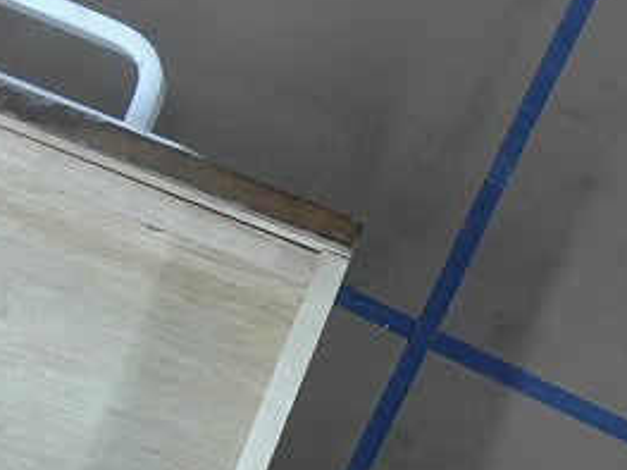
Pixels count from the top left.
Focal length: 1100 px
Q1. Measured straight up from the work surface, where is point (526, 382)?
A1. 0.0 centimetres

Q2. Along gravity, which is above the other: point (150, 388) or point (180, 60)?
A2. Point (150, 388)

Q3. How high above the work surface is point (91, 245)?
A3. 11.4 centimetres

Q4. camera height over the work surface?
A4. 50.8 centimetres

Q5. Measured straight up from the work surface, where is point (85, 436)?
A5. 11.8 centimetres

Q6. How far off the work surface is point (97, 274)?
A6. 11.4 centimetres

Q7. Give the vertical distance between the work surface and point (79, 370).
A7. 11.6 centimetres

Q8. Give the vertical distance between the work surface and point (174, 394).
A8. 11.6 centimetres

